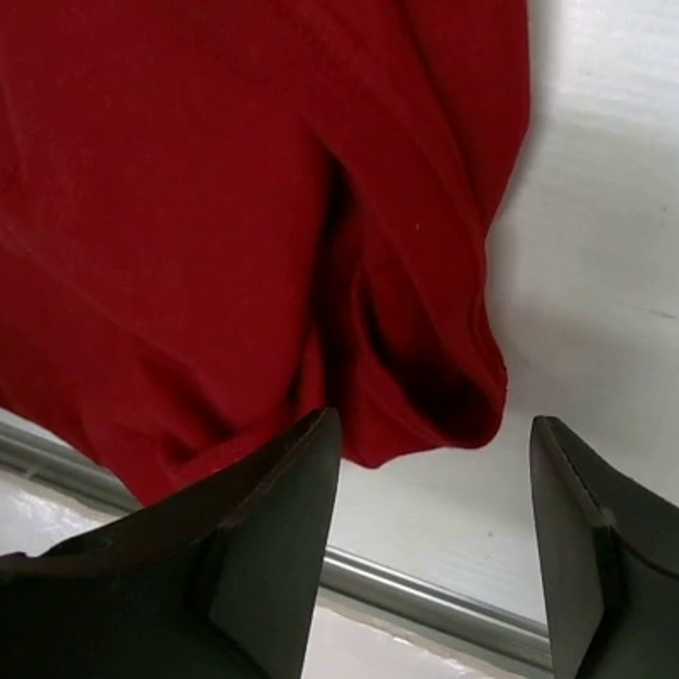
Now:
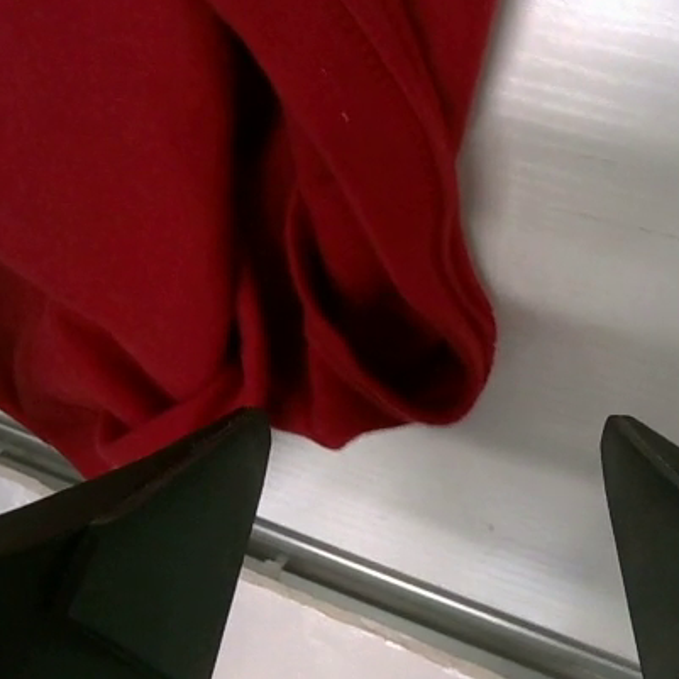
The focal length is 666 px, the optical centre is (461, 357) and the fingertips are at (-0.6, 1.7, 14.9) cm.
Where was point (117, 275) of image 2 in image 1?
[206, 327]
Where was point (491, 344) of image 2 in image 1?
[504, 386]
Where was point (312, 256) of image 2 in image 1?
[369, 314]
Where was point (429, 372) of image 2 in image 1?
[458, 406]
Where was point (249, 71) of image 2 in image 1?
[338, 182]
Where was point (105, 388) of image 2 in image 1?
[177, 418]
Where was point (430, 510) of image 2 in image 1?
[437, 523]
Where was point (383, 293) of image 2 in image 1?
[422, 349]
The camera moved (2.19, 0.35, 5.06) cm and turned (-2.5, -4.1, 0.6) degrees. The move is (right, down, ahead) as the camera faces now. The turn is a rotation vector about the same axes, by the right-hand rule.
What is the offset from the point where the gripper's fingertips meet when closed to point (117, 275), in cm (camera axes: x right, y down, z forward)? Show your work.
In image 1: (206, 327)
Lens distortion: small
Without the rotation = (206, 327) rotated by (2.5, 4.1, -0.6) degrees = (258, 301)
Shift in x = 258 - 117 = 141 px
Pixels from centre = 258 - 461 = -203 px
Depth = (focal length · move right - pixels from centre · move ahead) / shift = (666 · 2.19 - (-203) · 5.06) / 141 = (1458.54 - (-1027.18)) / 141 = 2485.72 / 141 = 17.6 cm
Right of the camera = (x - centre x) · depth / focal length = (117 - 461) · 17.6 / 666 = -9.1 cm
Down from the camera = (y - centre y) · depth / focal length = (275 - 357) · 17.6 / 666 = -2.2 cm
Offset = (right, down, depth) - fingertips = (-9.1, -2.2, 17.6) - (-0.6, 1.7, 14.9) = (-8.5, -3.9, 2.7) cm
Between the fingers? no
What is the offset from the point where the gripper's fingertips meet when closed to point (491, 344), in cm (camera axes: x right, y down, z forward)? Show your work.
In image 1: (504, 386)
Lens distortion: small
Without the rotation = (504, 386) rotated by (2.5, 4.1, -0.6) degrees = (552, 356)
Shift in x = 552 - 491 = 61 px
Pixels from centre = 552 - 461 = 91 px
Depth = (focal length · move right - pixels from centre · move ahead) / shift = (666 · 2.19 - 91 · 5.06) / 61 = (1458.54 - 460.46) / 61 = 998.08 / 61 = 16.4 cm
Right of the camera = (x - centre x) · depth / focal length = (491 - 461) · 16.4 / 666 = 0.7 cm
Down from the camera = (y - centre y) · depth / focal length = (344 - 357) · 16.4 / 666 = -0.3 cm
Offset = (right, down, depth) - fingertips = (0.7, -0.3, 16.4) - (-0.6, 1.7, 14.9) = (1.3, -2.0, 1.5) cm
Between the fingers? no
